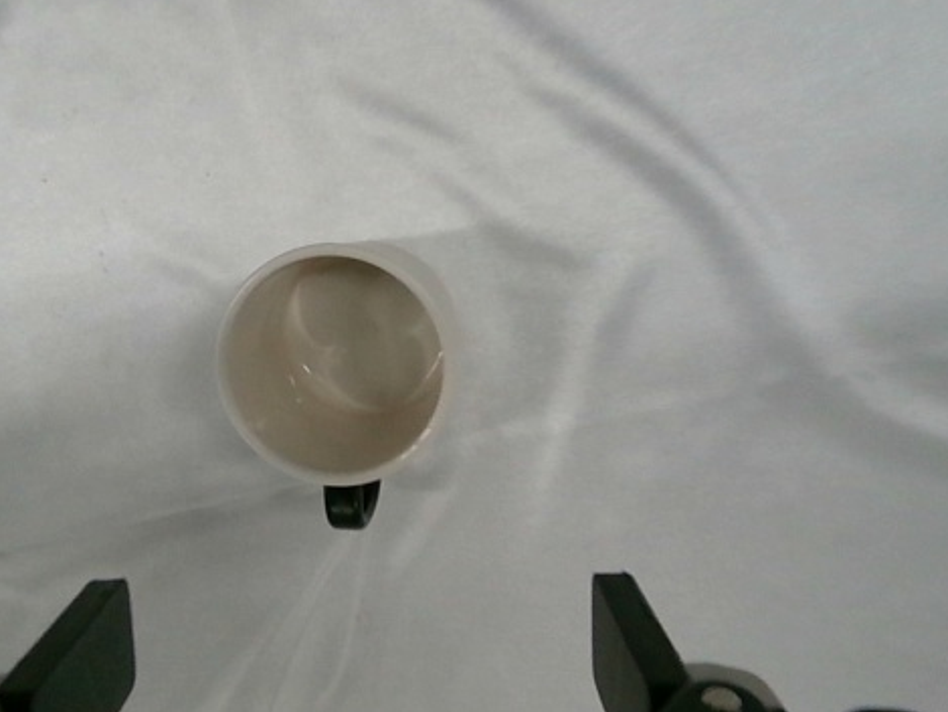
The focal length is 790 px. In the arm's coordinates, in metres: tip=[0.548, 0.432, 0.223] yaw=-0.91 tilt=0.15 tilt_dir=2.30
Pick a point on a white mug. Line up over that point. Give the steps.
White mug: pixel (334, 365)
Going straight down, the gripper lands at: (455, 370)
Gap right in the image ≈ -0.059 m
Gap up in the image ≈ 0.002 m
Image right, in the arm's axes = (cos(yaw), sin(yaw)) = (cos(-0.91), sin(-0.91)) = (0.614, -0.790)
Image up, in the arm's axes = (-sin(yaw), cos(yaw)) = (0.790, 0.614)
Move = gap right * image right + gap up * image up = -0.059 * (0.614, -0.790) + 0.002 * (0.790, 0.614) = (-0.035, 0.048) m
New position = tip + move = (0.548, 0.432) + (-0.035, 0.048) = (0.513, 0.480) m
Length of the move = sqrt((-0.035)^2 + 0.048^2) = 0.059 m
Lined up before moving (within 0.02 m)? 0.059 >= 0.02, so no
